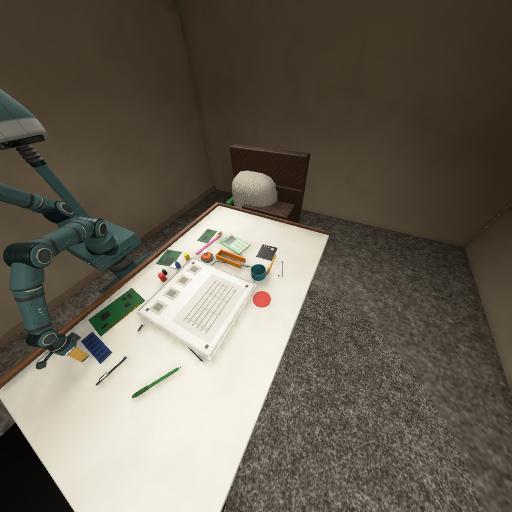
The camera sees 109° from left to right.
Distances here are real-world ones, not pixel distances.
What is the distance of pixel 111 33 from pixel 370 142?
2.74 m

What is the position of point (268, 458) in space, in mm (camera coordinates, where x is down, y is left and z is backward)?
(1263, -78, -1139)

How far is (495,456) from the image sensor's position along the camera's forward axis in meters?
1.10

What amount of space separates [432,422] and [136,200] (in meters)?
3.45

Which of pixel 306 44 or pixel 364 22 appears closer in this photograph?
pixel 364 22

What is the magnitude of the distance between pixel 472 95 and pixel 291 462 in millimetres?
3085

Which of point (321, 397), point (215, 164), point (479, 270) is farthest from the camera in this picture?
point (215, 164)

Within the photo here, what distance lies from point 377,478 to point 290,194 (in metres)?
2.18

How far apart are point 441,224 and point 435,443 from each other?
221.4 cm

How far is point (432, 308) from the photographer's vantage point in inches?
69.09

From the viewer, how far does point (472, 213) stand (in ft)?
6.64

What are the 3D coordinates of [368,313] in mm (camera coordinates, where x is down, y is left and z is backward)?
(551, -1077, -1749)

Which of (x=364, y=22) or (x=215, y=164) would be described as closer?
(x=364, y=22)

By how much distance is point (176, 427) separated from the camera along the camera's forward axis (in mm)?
708

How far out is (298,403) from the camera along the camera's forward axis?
131.5 cm

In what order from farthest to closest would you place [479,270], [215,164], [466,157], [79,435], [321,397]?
1. [215,164]
2. [479,270]
3. [466,157]
4. [321,397]
5. [79,435]

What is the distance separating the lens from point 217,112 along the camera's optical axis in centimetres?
261.5

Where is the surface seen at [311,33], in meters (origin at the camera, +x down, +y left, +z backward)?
(-2.092, -0.522, -1.717)

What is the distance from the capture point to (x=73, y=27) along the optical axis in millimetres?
1472

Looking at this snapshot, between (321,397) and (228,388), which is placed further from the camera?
(321,397)

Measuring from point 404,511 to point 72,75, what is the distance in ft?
12.42

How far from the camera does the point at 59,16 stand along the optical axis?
55.04 inches

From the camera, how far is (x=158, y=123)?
7.480 ft
